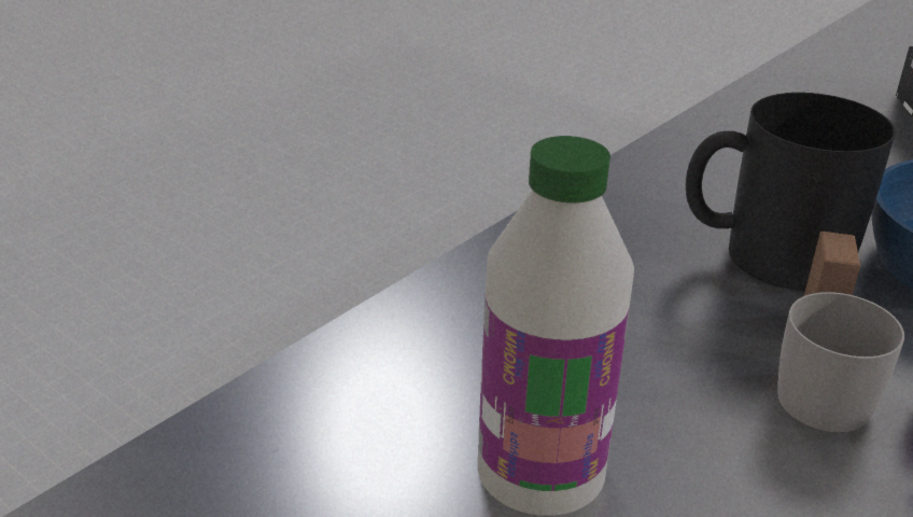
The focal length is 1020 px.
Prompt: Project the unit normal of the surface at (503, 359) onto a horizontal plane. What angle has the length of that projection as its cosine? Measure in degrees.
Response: 0°

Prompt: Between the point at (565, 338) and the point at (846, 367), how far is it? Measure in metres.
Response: 0.159m

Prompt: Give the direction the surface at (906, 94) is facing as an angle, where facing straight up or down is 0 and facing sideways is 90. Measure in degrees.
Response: 90°

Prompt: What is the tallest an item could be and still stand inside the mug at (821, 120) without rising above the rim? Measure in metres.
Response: 0.088m

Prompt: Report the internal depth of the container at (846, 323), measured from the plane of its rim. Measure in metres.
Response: 0.043m

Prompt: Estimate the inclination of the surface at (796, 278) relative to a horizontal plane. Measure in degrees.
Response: 87°

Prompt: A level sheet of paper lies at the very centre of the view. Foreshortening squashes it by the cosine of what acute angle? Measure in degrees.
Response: 57°

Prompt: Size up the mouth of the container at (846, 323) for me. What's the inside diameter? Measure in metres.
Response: 0.051m

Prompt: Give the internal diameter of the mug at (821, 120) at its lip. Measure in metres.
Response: 0.077m

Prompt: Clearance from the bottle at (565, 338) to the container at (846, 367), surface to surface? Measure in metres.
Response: 0.099m

